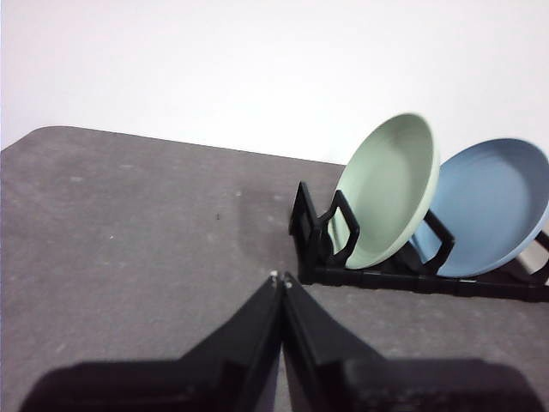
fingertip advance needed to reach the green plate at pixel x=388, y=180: 37.1 centimeters.
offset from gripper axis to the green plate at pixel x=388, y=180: 13.9 centimeters to the right, then 7.4 centimeters down.
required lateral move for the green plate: Right.
